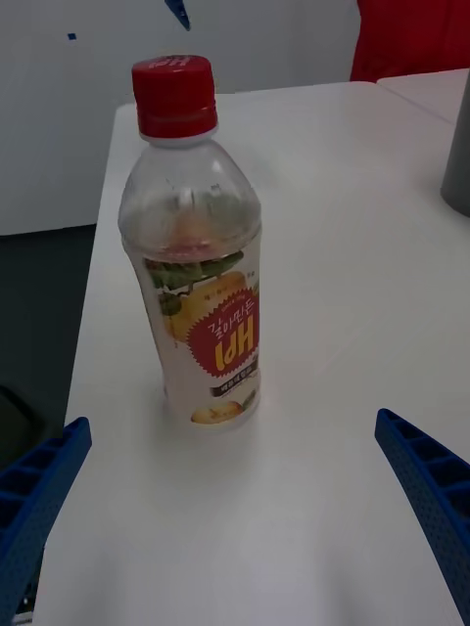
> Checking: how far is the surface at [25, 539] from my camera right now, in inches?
3.6
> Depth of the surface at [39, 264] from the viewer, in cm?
176.5
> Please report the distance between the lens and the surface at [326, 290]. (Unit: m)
0.364
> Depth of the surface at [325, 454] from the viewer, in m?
0.245
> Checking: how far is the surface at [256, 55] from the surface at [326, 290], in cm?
147.9
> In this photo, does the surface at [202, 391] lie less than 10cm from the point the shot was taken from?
No
